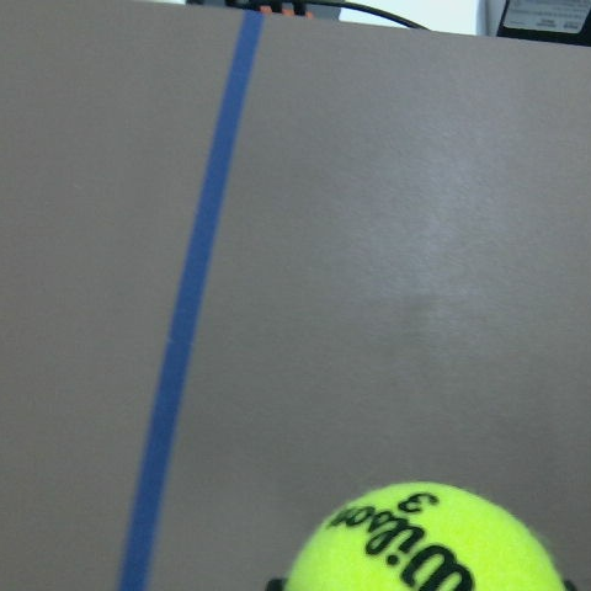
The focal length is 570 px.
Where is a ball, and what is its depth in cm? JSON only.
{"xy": [421, 536], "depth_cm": 12.7}
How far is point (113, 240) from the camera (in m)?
0.26
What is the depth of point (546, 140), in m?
0.27
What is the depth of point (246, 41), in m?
0.29
